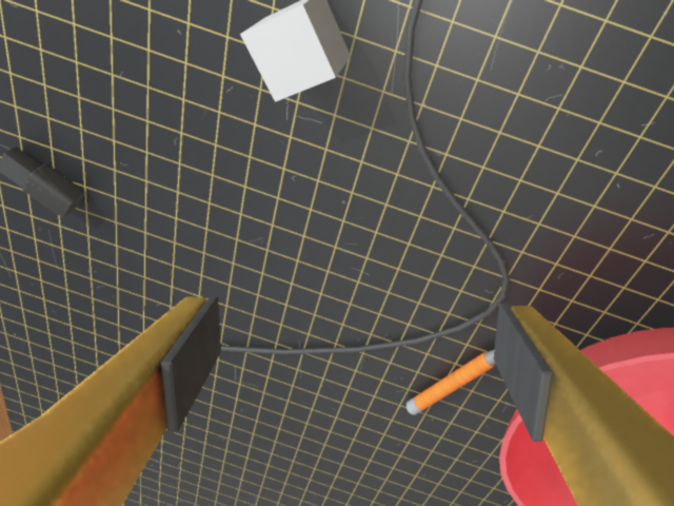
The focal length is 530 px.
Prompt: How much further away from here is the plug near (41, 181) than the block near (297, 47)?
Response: 88 mm.

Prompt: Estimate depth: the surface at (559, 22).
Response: 194 mm.

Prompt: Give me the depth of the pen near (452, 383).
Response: 307 mm.

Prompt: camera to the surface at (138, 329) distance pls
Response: 360 mm.

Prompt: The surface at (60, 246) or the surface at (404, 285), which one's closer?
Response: The surface at (404, 285).

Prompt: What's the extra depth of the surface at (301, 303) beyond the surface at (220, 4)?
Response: 89 mm.

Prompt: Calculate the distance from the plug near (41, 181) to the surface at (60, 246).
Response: 58 mm.

